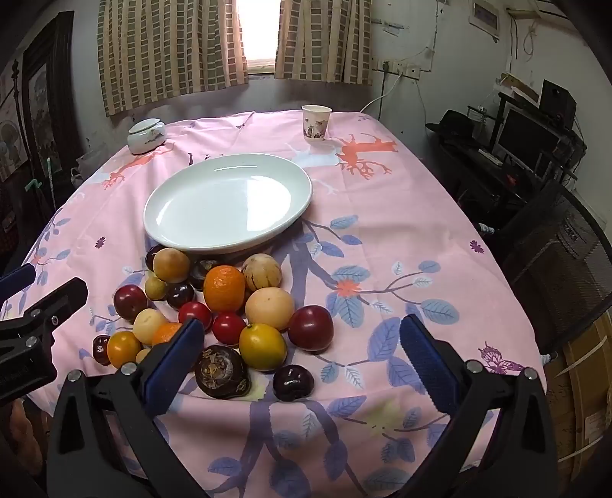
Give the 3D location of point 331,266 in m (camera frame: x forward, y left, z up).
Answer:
(0.269, -0.033, -0.018)

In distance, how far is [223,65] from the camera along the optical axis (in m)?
0.822

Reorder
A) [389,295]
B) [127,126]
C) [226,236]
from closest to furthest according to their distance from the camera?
[389,295] < [226,236] < [127,126]

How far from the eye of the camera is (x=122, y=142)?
109.2 cm

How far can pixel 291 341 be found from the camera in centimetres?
19.5

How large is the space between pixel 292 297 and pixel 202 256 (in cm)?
11.7

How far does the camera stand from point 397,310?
22.1cm

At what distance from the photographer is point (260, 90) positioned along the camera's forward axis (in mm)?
1028

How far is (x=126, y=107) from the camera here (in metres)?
0.856

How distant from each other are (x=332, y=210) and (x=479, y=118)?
4.558 ft

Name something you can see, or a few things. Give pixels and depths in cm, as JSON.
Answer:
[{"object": "yellow fruit", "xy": [263, 347], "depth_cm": 16.9}, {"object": "dark brown fruit", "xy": [223, 371], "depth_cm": 16.0}, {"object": "dark glossy fruit", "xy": [293, 383], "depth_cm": 16.0}, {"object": "pink tablecloth", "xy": [383, 214], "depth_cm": 32.6}, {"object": "lidded ceramic jar", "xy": [146, 136], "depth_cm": 52.6}, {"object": "orange", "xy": [223, 288], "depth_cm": 20.3}]

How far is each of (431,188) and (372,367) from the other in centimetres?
35.5

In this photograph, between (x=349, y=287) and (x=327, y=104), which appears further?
(x=327, y=104)

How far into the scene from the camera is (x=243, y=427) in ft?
0.424

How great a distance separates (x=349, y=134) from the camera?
0.562 metres

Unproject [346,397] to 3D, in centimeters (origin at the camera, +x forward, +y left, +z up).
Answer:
(15.7, -3.5, -11.6)

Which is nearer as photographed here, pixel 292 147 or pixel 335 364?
pixel 335 364

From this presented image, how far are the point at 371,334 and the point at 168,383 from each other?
0.184m
